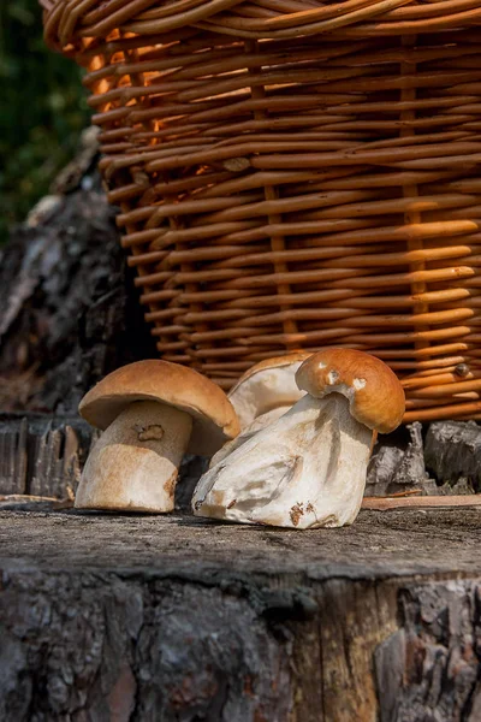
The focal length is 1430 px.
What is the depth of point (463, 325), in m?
0.773
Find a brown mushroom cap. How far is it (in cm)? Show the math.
Pixel: (168, 394)
Opposite edges: (95, 385), (236, 415)
Size in pixels = √((236 − 95)² + (415 − 385)²) = 144 px
True size ≈ 7.2 cm
Depth = focal length × true size ÷ size in pixels = 1430 × 7.2 ÷ 144 = 71.5 cm
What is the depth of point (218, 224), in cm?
79.2
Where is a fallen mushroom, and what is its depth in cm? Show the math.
Pixel: (308, 448)
Opposite edges: (231, 520), (390, 371)
Size in pixels = √((390 − 231)² + (520 − 371)²) = 218 px
True size ≈ 10.4 cm
Depth = focal length × true size ÷ size in pixels = 1430 × 10.4 ÷ 218 = 68.2 cm
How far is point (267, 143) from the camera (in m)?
0.759
